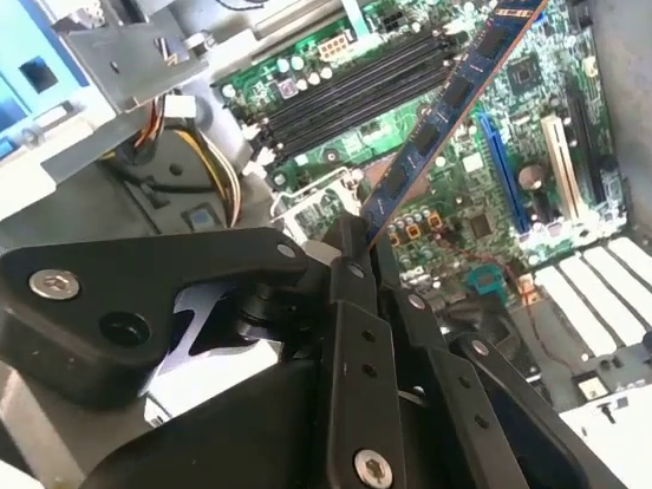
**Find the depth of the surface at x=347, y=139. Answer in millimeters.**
Its depth is about 343mm.

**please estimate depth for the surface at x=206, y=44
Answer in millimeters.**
293mm or so.

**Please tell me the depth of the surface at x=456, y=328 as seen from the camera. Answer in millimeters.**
It's about 329mm away.

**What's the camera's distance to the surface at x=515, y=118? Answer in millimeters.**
333mm, roughly.

